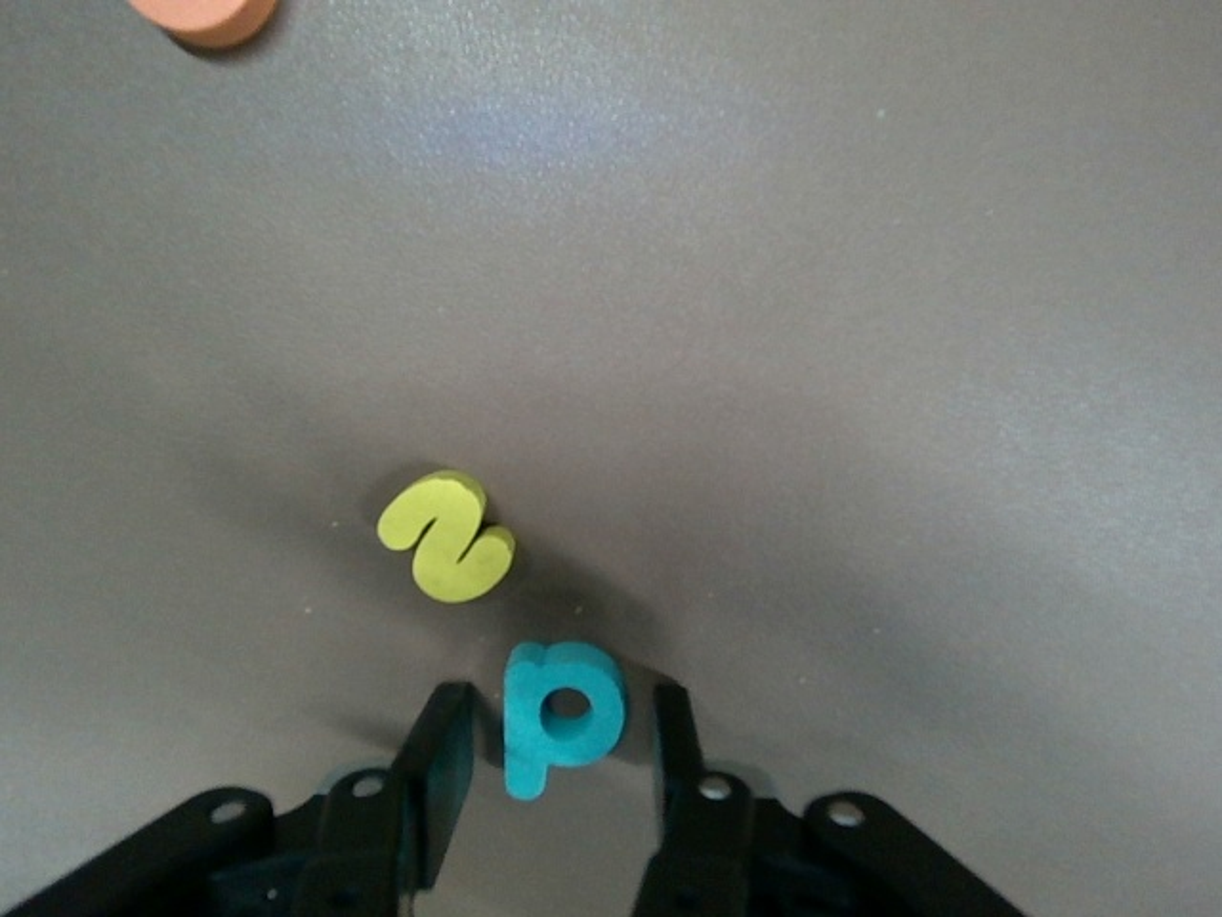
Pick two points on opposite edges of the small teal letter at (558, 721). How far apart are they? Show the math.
Real size ≈ 2.4 cm
Endpoints: (505, 721), (623, 721)
Apparent size = 623 - 505 = 118 px
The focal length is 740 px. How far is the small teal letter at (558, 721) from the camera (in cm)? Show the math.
Depth = focal length · real size / apparent size = 740 · 2.4 / 118 = 15.1 cm
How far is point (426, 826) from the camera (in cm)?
12.4
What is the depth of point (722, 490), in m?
0.148
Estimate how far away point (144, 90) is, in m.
0.130
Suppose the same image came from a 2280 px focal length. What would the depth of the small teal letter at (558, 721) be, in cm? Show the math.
Depth = focal length · real size / apparent size = 2280 · 2.4 / 118 = 46.4 cm
